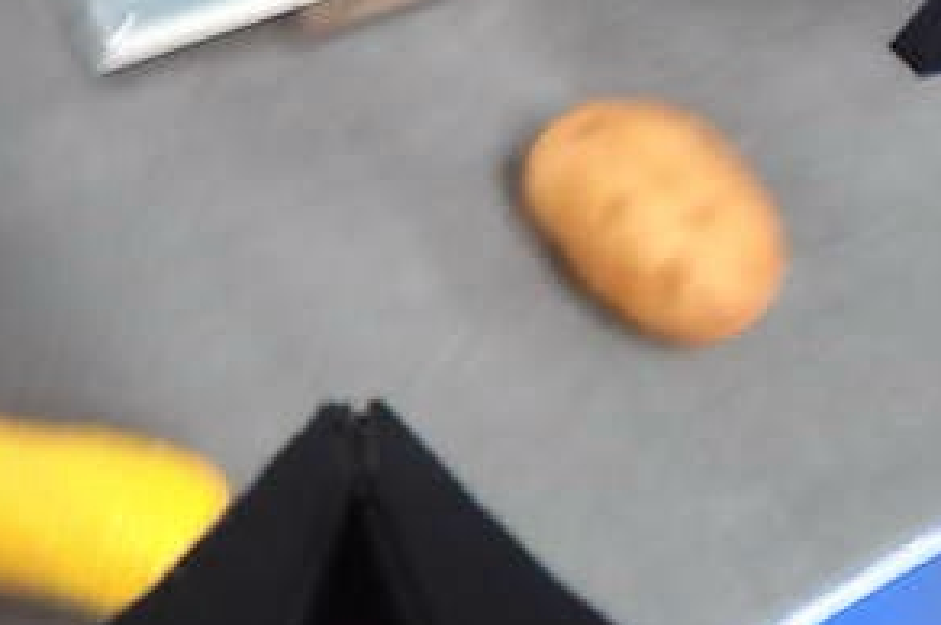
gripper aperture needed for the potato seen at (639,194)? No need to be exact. around 94 millimeters
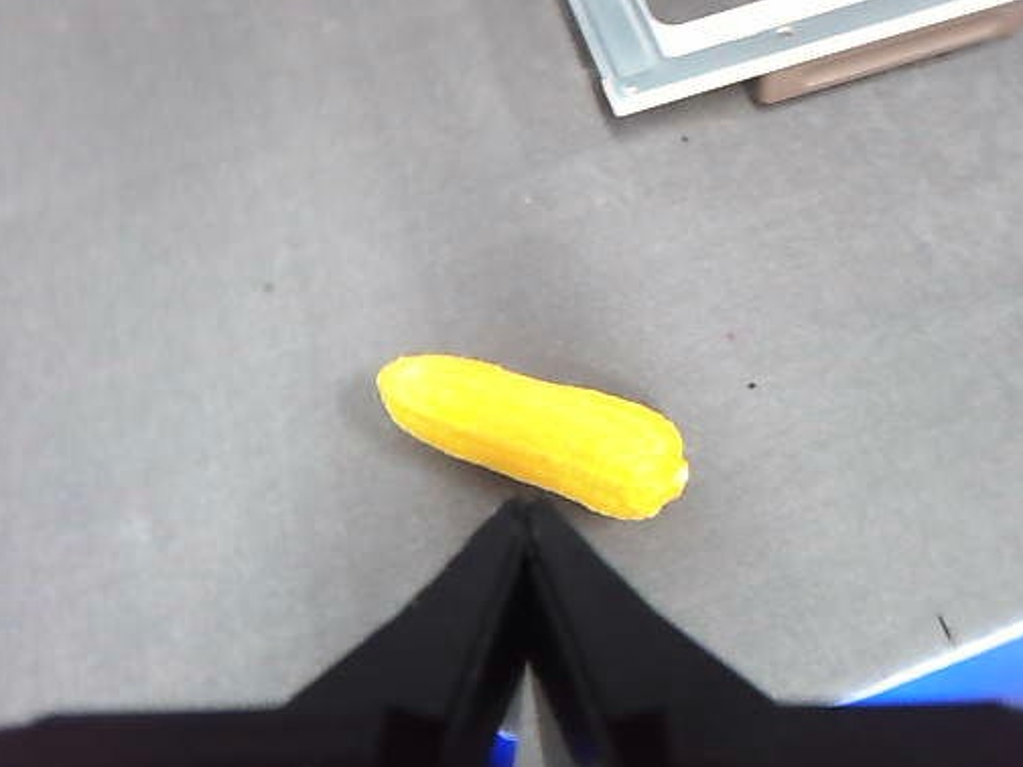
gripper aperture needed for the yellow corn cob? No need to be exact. around 40 millimeters
